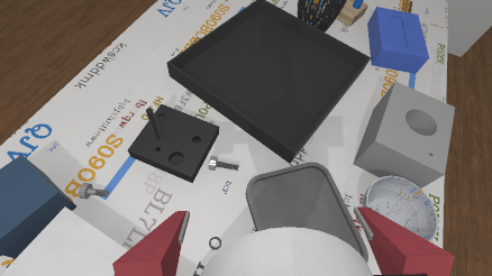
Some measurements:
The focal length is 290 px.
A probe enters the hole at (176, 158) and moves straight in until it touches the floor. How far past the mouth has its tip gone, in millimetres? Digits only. 11
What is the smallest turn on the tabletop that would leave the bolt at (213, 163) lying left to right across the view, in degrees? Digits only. 8
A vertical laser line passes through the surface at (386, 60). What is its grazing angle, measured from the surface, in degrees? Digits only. 0
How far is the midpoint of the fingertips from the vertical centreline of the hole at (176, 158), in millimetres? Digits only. 149
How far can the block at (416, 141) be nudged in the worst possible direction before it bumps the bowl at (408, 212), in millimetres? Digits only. 9
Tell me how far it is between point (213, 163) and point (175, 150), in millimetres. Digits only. 55
